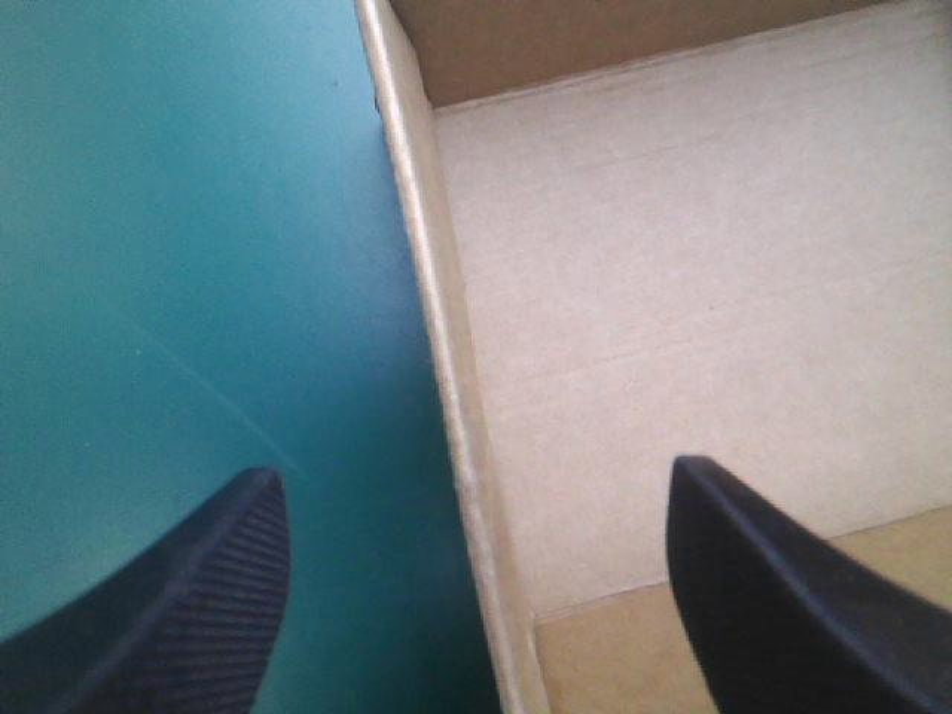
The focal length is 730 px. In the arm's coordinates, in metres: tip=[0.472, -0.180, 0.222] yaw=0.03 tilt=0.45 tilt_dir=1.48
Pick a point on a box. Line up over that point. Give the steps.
Box: at (679, 204)
Spot straight below the gripper: (473, 497)
Gap right in the picture ~ 0.083 m
Gap up in the picture ~ 0.083 m
Picture right, in the arm's axes = (cos(yaw), sin(yaw)) = (cos(0.03), sin(0.03)) = (1.000, 0.030)
Picture up, in the arm's axes = (-sin(yaw), cos(yaw)) = (-0.030, 1.000)
Move = gap right * picture right + gap up * picture up = 0.083 * (1.000, 0.030) + 0.083 * (-0.030, 1.000) = (0.081, 0.085) m
Goal = tip + move = (0.472, -0.180) + (0.081, 0.085) = (0.553, -0.095) m
Length of the move = sqrt(0.081**2 + 0.085**2) = 0.117 m
Lined up already (within 0.02 m)? 0.117 >= 0.02, so no
